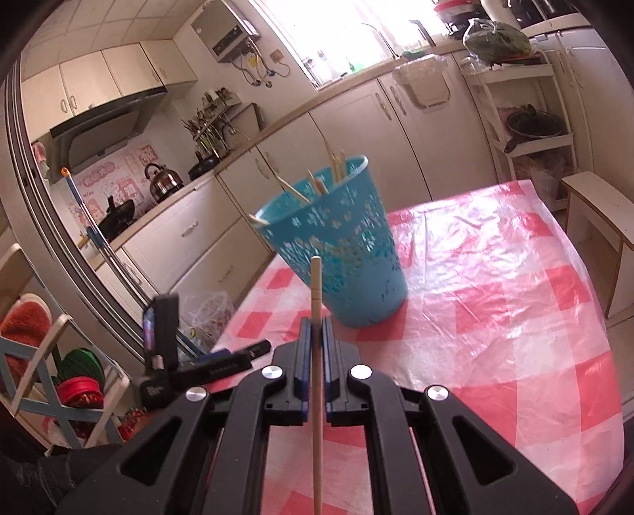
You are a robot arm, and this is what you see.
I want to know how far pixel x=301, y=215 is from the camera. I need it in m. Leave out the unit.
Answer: 0.19
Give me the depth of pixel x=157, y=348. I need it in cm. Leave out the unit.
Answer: 18
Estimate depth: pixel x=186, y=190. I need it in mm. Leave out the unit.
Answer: 1209
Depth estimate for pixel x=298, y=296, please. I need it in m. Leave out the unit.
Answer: 0.39
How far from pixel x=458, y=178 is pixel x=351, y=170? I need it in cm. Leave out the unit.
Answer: 99
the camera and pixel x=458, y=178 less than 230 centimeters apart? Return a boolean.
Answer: true
